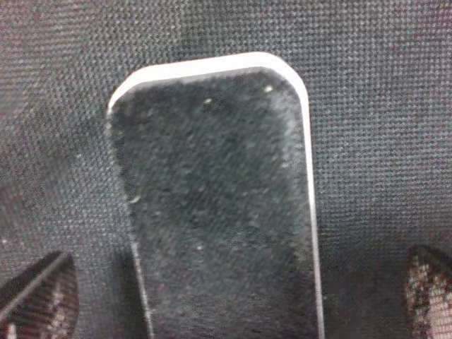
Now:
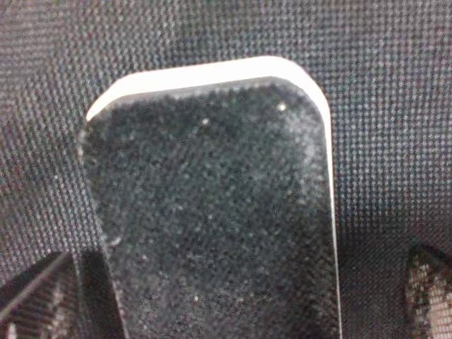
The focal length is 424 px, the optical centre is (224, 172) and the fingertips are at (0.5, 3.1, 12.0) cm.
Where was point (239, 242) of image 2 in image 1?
[234, 200]
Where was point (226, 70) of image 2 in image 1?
[224, 62]
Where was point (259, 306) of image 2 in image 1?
[251, 253]
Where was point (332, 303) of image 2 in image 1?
[310, 250]
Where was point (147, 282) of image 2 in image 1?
[160, 234]
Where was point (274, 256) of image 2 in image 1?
[263, 212]
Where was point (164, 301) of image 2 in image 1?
[173, 250]
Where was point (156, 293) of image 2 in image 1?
[167, 243]
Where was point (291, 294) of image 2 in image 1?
[276, 243]
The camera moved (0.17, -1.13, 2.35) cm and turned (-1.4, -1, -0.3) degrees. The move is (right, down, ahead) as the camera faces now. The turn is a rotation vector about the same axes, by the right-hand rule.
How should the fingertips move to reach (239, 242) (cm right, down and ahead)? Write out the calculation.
Same point in image 1: (234, 200)
Lens distortion: small
With the camera's turn undone = (234, 200) rotated by (1.4, 1, 0.3) degrees = (241, 190)
Parallax in y = 190 - 242 = -52 px
Pixels from centre = 190 - 172 = 18 px
Depth = (focal length * move down - pixels from centre * move ahead) / parallax = (424 * (-1.13) - 18 * 2.35) / (-52) = (-479.12 - 42.3) / (-52) = -521.42 / (-52) = 10.0 cm
Right of the camera = (x - centre x) * depth / focal length = (239 - 224) * 10.0 / 424 = 0.4 cm
Down from the camera = (y - centre y) * depth / focal length = (242 - 172) * 10.0 / 424 = 1.7 cm
From the fingertips = (right, down, depth) - fingertips = (0.4, 1.7, 10.0) - (0.5, 3.1, 12.0) = (-0.1, -1.4, -2.0) cm
Between the fingers? no
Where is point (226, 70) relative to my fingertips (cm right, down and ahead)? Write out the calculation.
Same point in image 1: (224, 62)
Lens distortion: small
With the camera's turn undone = (224, 62) rotated by (1.4, 1, 0.3) degrees = (232, 51)
Parallax in y = 51 - 70 = -19 px
Pixels from centre = 51 - 172 = -121 px
Depth = (focal length * move down - pixels from centre * move ahead) / parallax = (424 * (-1.13) - (-121) * 2.35) / (-19) = (-479.12 - (-284.35)) / (-19) = -194.77 / (-19) = 10.3 cm
Right of the camera = (x - centre x) * depth / focal length = (226 - 224) * 10.3 / 424 = 0.0 cm
Down from the camera = (y - centre y) * depth / focal length = (70 - 172) * 10.3 / 424 = -2.5 cm
From the fingertips = (right, down, depth) - fingertips = (0.0, -2.5, 10.3) - (0.5, 3.1, 12.0) = (-0.5, -5.6, -1.7) cm
Between the fingers? no
